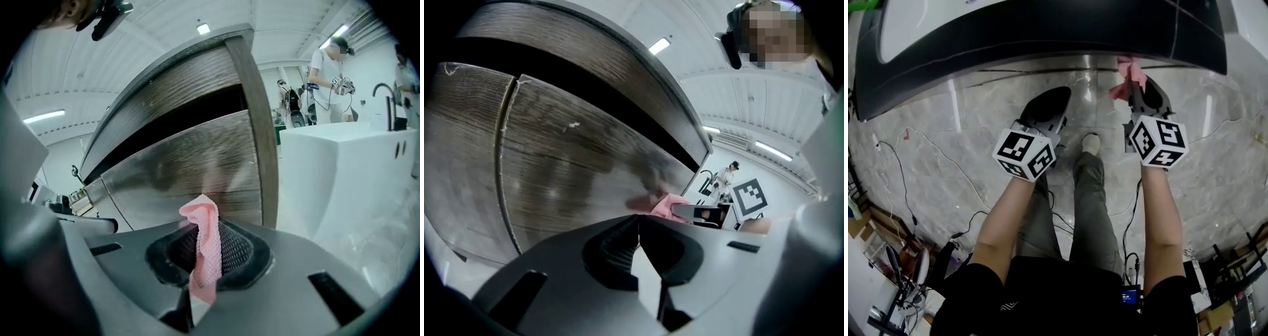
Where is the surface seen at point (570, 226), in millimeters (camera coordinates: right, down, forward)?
(-106, 97, 130)

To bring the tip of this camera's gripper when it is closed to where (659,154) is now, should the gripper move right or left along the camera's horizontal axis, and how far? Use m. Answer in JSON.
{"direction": "right", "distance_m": 0.031}

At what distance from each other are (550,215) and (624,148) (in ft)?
0.465

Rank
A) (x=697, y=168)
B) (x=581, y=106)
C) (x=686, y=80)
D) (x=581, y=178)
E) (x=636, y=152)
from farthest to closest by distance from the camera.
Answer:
(x=686, y=80) → (x=697, y=168) → (x=636, y=152) → (x=581, y=178) → (x=581, y=106)

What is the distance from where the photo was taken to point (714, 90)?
1731 millimetres

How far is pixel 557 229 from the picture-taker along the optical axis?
120 millimetres

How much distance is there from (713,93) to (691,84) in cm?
65.2

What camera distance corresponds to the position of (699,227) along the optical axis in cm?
6.6

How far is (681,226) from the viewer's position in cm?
7.3

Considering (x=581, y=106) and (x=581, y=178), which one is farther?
(x=581, y=178)

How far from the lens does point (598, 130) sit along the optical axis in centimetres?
9.8

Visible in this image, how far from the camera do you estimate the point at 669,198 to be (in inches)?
8.84

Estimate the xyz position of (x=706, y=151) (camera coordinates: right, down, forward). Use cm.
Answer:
(19.6, -4.5, 23.8)

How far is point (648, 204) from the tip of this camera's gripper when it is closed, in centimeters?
9.8

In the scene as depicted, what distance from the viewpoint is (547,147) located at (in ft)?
0.258

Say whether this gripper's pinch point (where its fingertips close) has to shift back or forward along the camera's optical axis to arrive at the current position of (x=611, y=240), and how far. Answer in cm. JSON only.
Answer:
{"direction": "back", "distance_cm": 4.5}

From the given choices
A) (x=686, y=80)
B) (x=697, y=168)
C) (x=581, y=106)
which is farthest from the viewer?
(x=686, y=80)

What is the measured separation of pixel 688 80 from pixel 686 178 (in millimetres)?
3162

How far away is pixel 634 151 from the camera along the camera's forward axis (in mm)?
132

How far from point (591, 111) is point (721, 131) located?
4.606 meters

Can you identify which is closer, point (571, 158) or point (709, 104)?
point (571, 158)

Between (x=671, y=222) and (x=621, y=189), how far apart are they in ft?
0.285

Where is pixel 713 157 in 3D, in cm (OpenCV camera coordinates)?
(333.8, -44.2, 357.8)

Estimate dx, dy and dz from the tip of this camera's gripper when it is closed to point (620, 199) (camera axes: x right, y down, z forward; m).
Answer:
(-0.033, 0.000, 0.047)

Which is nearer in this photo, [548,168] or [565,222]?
[548,168]

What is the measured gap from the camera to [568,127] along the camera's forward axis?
0.271ft

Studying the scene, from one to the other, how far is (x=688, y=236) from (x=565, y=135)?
0.137 m
